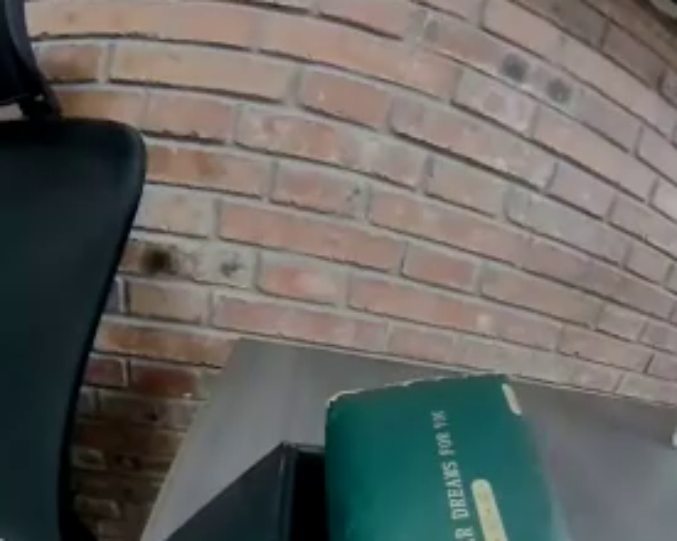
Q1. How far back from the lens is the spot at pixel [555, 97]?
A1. About 46.1 cm

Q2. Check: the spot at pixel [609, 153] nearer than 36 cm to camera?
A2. No

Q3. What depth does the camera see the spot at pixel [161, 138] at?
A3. About 47.9 cm

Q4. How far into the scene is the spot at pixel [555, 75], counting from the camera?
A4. About 45.6 cm

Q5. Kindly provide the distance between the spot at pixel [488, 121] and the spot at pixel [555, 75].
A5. About 11.9 cm

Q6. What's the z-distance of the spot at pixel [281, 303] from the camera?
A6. About 51.8 cm

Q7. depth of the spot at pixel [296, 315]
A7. About 52.1 cm

